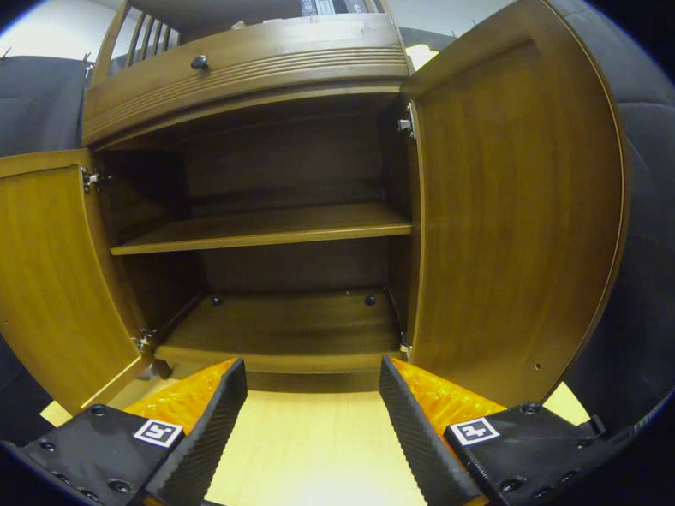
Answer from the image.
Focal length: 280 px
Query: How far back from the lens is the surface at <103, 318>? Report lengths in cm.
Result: ~36.6 cm
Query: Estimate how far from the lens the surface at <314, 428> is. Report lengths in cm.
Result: ~40.9 cm
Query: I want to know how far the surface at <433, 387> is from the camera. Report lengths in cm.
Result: ~10.6 cm
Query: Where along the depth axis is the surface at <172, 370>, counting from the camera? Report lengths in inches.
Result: ~21.4 in
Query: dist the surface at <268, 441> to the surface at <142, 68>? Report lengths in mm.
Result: ~762 mm
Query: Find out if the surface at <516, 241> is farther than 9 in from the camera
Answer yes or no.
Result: no
